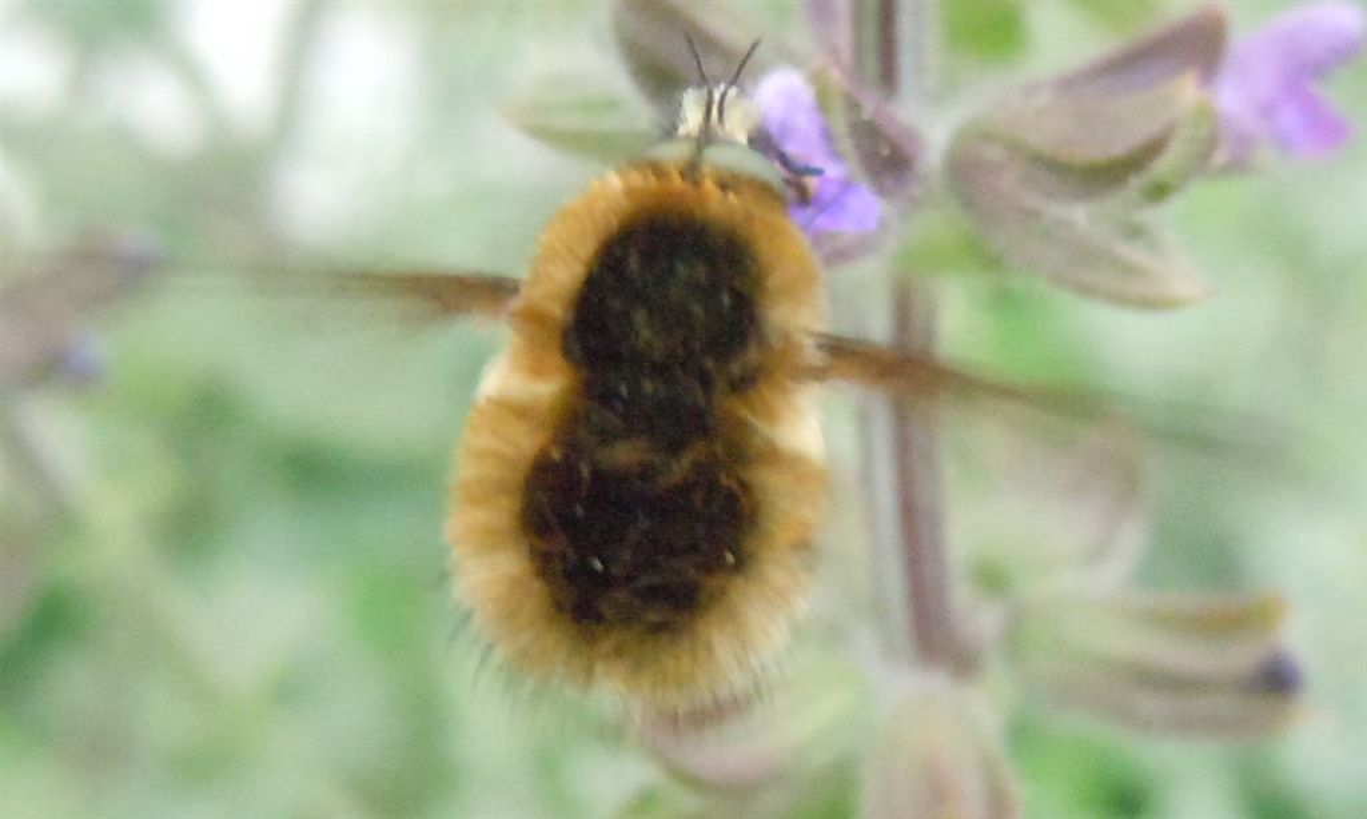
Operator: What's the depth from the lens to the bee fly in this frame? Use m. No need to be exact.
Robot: 0.05
